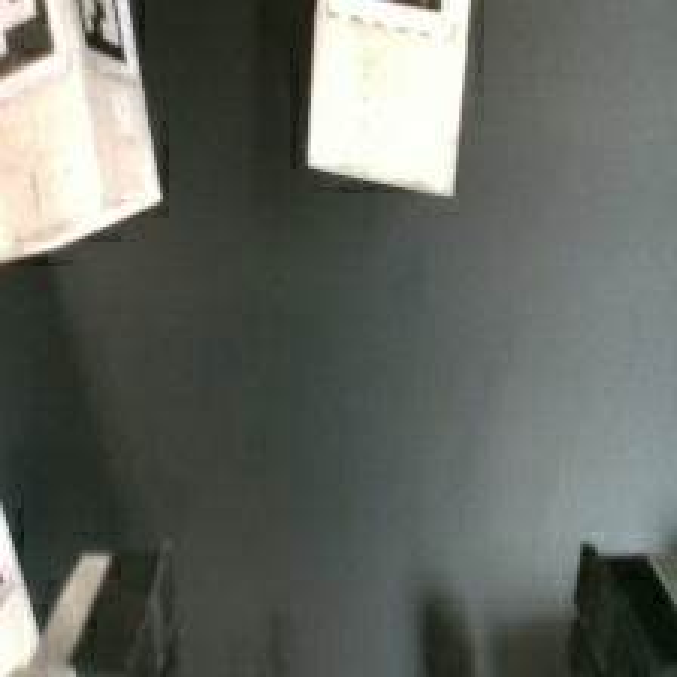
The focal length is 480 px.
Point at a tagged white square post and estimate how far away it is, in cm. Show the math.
Location: (388, 77)
Endpoints: (312, 91), (460, 98)
Size in pixels = √((460 - 312)² + (98 - 91)²) = 148 px
Real size ≈ 3.0 cm
Depth = focal length · real size / size in pixels = 480 · 3.0 / 148 = 9.7 cm
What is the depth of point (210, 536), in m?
0.140
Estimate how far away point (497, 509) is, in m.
0.138
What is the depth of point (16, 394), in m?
0.138
